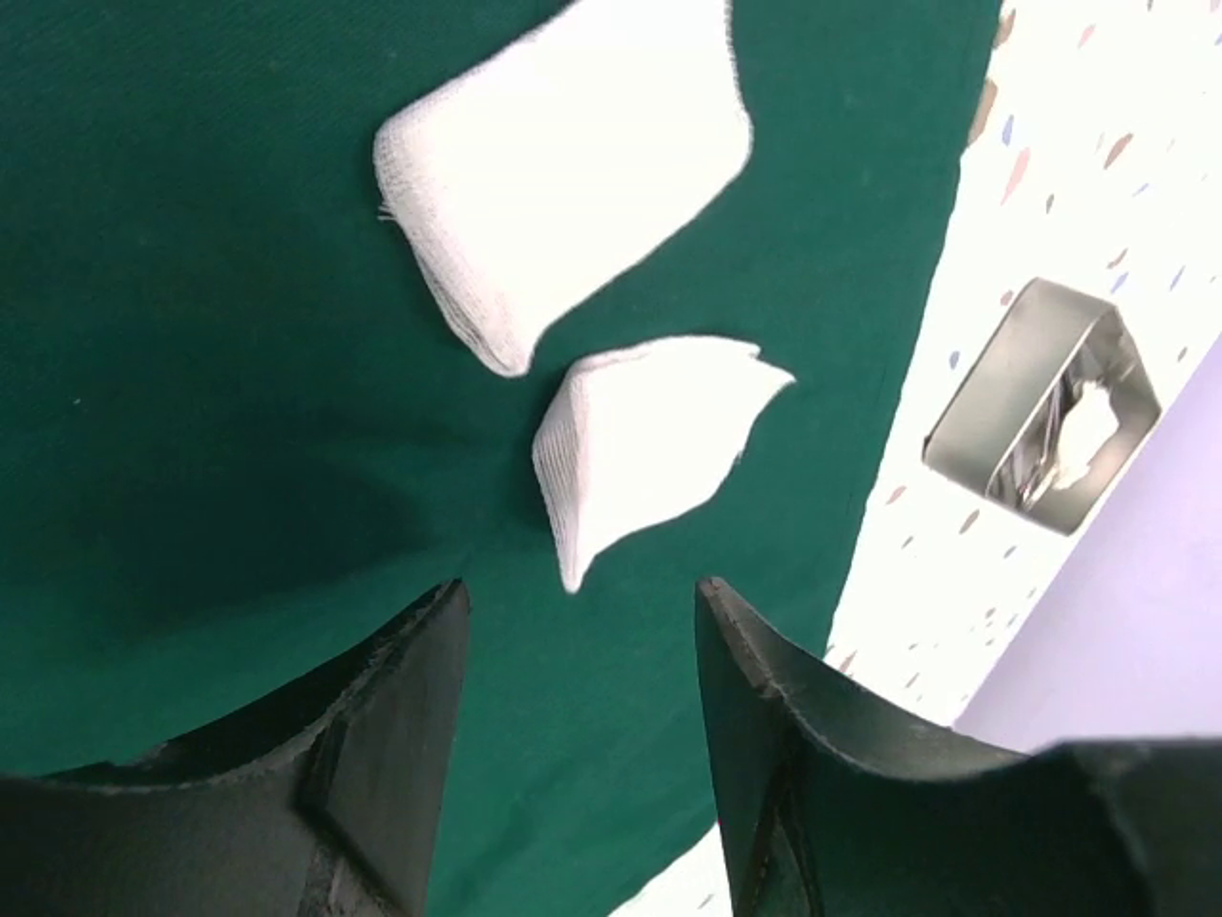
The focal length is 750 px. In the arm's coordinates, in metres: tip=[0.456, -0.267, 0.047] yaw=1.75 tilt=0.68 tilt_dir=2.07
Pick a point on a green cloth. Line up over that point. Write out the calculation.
Green cloth: pixel (256, 447)
Going straight down, the gripper lands at: (508, 513)
Error right in the image ≈ -0.045 m
Error up in the image ≈ 0.037 m
Image right, in the arm's axes = (cos(yaw), sin(yaw)) = (cos(1.75), sin(1.75)) = (-0.178, 0.984)
Image up, in the arm's axes = (-sin(yaw), cos(yaw)) = (-0.984, -0.178)
Move = error right · image right + error up · image up = -0.045 · (-0.178, 0.984) + 0.037 · (-0.984, -0.178) = (-0.028, -0.051) m
New position = tip + move = (0.456, -0.267) + (-0.028, -0.051) = (0.428, -0.318) m
Length of the move = √((-0.028)² + (-0.051)²) = 0.058 m
Lined up already (within 0.02 m)? 0.058 ≥ 0.02, so no
